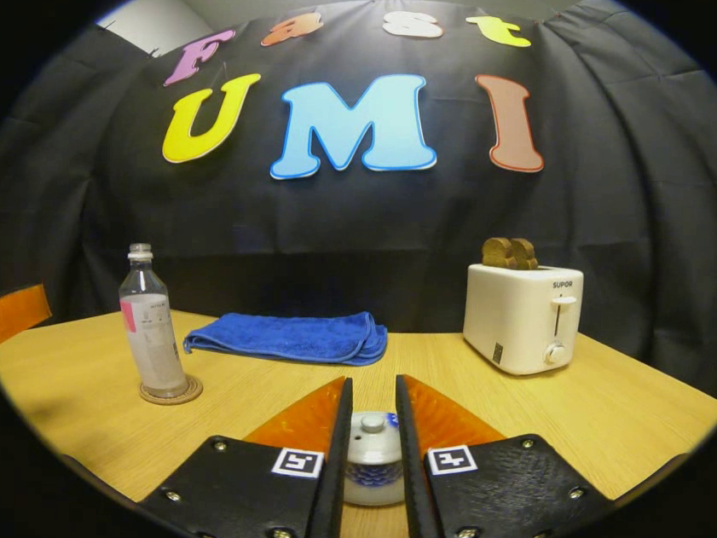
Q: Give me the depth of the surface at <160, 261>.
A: The surface at <160, 261> sits about 59.3 cm away.
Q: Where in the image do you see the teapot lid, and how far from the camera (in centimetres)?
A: <372, 441>, 10.3 cm
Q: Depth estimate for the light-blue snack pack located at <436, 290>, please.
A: I can't answer that: there isn't a light-blue snack pack in the photo.
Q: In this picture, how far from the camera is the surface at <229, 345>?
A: The surface at <229, 345> sits about 41.2 cm away.
